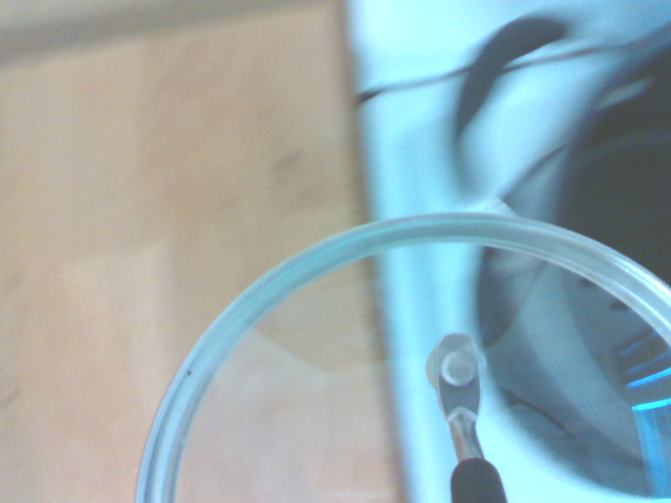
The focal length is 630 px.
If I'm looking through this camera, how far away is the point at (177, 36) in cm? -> 33.4 centimetres.
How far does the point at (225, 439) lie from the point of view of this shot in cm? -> 30.7 centimetres.
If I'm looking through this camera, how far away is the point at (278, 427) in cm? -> 30.7 centimetres.
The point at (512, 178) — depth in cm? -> 32.2 centimetres.
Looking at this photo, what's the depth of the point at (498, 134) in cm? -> 32.6 centimetres.
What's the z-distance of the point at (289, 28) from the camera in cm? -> 33.3 centimetres.
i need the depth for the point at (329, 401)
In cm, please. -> 30.9 centimetres.
